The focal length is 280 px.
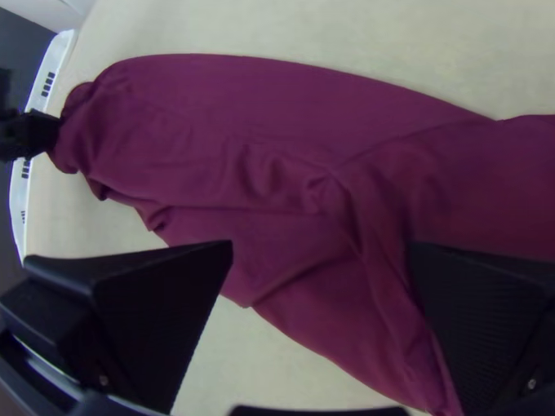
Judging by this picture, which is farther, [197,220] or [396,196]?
[197,220]

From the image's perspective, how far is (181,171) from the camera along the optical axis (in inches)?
6.92

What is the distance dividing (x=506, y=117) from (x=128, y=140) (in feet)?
0.87

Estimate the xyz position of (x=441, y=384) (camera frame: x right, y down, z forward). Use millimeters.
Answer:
(82, 100, 111)

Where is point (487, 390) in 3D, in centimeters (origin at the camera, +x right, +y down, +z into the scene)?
(5.2, 5.2, 4.7)

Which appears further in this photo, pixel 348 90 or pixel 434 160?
pixel 348 90

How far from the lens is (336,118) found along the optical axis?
151mm

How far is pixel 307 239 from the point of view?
0.448 feet

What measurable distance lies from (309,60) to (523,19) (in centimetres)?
15.5

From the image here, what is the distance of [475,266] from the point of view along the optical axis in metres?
0.06

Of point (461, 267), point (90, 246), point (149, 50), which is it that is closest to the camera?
point (461, 267)

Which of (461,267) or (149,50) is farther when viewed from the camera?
(149,50)

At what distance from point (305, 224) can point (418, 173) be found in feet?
0.20

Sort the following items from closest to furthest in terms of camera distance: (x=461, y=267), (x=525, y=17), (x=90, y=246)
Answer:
(x=461, y=267)
(x=525, y=17)
(x=90, y=246)

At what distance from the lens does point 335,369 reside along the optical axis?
155 mm

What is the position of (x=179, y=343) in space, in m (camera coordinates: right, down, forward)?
(-0.031, 0.042, 0.075)

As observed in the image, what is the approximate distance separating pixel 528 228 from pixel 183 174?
206 mm

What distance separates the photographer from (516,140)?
0.346 ft

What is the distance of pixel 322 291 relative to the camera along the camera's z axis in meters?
0.13

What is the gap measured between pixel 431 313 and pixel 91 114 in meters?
0.30

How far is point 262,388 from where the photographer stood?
17.9 centimetres

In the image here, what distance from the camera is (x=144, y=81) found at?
0.20 metres

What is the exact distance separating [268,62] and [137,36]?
20.8 cm
